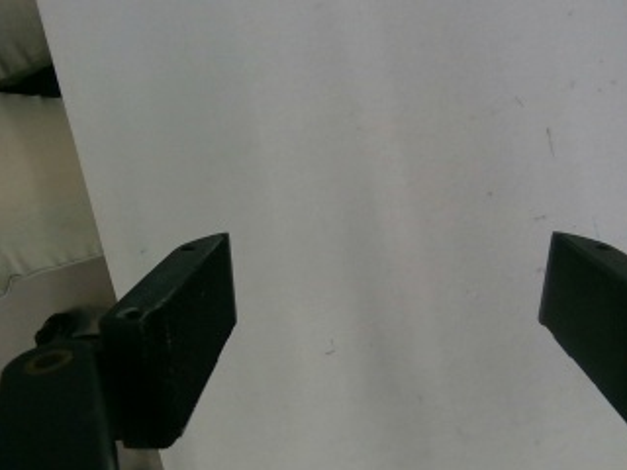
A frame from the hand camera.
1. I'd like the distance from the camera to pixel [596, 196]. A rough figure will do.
21 cm
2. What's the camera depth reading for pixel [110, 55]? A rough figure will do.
22 cm
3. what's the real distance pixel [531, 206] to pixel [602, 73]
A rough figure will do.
8 cm
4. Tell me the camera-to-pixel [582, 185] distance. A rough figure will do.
21 cm
